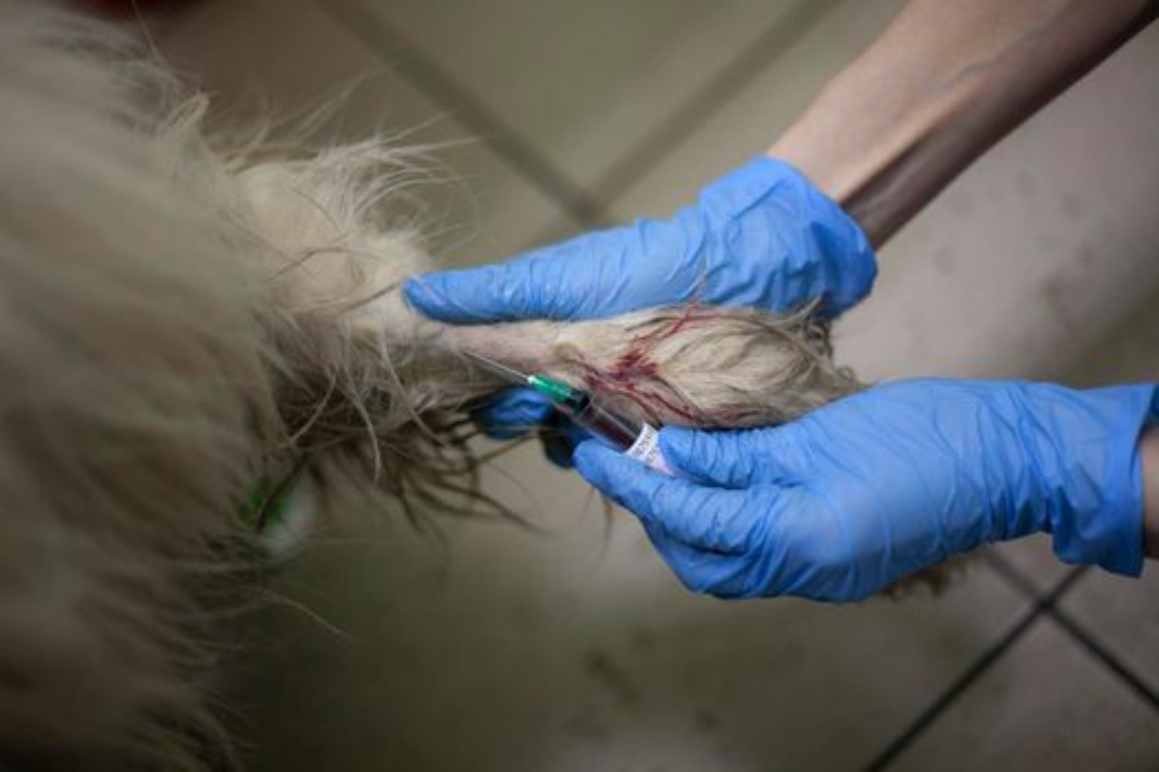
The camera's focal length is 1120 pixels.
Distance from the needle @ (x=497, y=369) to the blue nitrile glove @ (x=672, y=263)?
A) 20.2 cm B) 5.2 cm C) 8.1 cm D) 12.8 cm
C) 8.1 cm
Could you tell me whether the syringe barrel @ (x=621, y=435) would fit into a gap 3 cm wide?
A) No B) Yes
B) Yes
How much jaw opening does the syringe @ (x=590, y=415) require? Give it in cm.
1.0 cm
